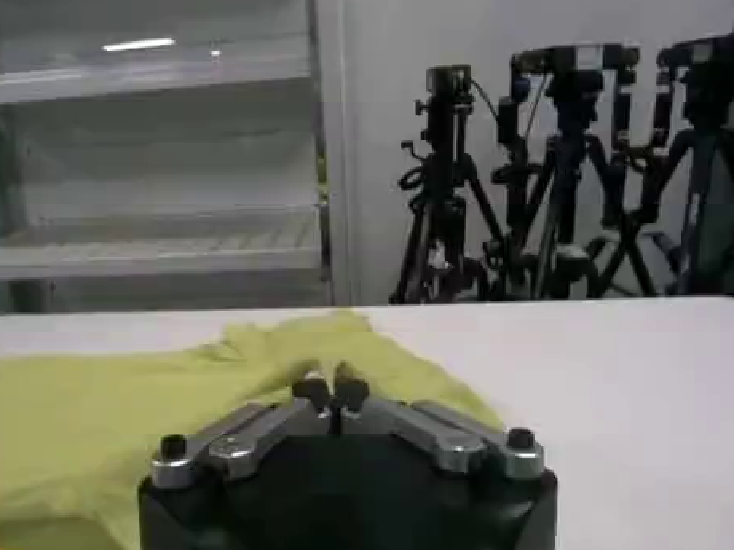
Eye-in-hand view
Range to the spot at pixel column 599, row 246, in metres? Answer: The camera is 1.28 m from the spot at pixel column 599, row 246.
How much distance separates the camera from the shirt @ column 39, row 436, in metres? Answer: 0.37 m, roughly.
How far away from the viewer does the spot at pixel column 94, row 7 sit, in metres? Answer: The spot at pixel column 94, row 7 sits about 1.29 m away.
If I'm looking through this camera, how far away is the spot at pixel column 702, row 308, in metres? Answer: Looks like 0.56 m.
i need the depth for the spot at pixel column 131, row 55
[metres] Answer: The spot at pixel column 131, row 55 sits about 1.33 m away.
